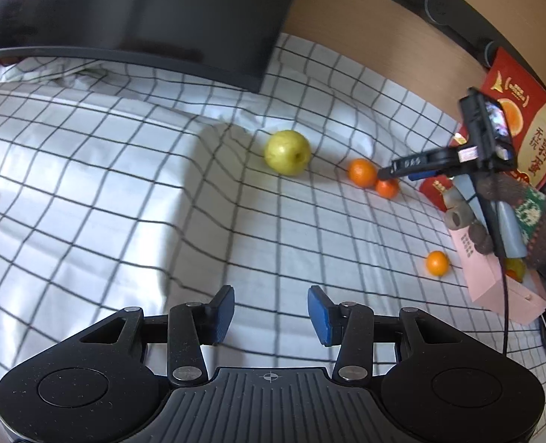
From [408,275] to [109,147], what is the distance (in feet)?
1.192

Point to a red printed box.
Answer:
[521, 100]

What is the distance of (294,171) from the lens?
1.144 feet

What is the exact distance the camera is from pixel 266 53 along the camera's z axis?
0.289m

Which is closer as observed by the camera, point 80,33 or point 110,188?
point 110,188

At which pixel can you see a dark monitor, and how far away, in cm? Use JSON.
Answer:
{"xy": [149, 18], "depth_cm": 25.4}

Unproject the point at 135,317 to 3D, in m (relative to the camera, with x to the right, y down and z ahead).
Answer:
(-0.046, 0.032, 0.083)

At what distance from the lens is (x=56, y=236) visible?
0.597ft

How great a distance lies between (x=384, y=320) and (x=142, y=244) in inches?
6.91

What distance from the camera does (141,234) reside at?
20.2cm

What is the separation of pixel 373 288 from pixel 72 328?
10.88 inches

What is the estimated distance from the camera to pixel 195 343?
0.073 m

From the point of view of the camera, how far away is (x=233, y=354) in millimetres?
183

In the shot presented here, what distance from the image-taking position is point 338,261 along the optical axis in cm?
28.9

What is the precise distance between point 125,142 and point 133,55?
14.0 centimetres

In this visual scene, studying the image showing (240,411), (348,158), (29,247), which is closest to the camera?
(240,411)

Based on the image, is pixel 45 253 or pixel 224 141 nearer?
pixel 45 253

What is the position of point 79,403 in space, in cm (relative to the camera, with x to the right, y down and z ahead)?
(-4.3, 4.1, 4.2)

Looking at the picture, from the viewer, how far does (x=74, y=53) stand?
264 mm
